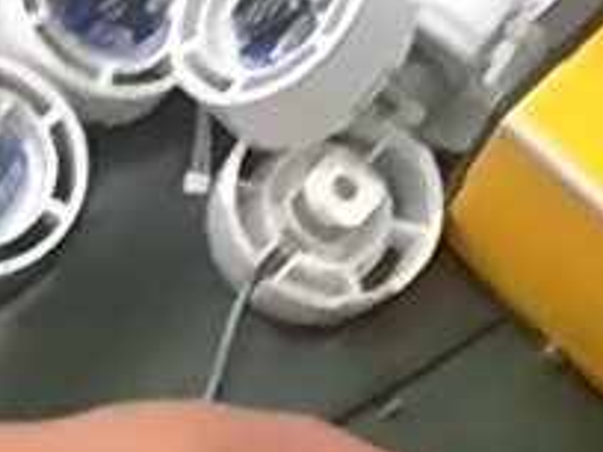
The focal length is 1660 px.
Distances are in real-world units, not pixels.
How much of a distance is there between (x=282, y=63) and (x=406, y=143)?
0.171 feet

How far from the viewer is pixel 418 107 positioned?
1.392 feet

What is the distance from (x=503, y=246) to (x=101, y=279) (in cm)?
10.3

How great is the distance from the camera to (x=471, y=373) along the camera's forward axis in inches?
16.95

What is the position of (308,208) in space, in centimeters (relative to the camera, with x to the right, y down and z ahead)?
(0.2, -0.4, 41.1)

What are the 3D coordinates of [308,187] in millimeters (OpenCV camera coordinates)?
(2, -9, 410)

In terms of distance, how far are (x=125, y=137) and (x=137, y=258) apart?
3.4 centimetres

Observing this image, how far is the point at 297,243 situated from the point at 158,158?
48 millimetres

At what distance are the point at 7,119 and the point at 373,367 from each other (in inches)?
4.45

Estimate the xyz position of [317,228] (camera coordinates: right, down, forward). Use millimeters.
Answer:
(4, 1, 414)

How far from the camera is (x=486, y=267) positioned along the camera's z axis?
0.43 metres

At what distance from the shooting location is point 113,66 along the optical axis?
1.361 feet

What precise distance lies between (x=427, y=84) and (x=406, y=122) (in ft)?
0.04

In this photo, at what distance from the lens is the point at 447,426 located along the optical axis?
1.406ft

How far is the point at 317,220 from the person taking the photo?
41.2 centimetres

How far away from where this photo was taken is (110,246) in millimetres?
433

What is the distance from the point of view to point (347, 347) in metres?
0.43

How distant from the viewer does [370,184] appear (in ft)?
1.35
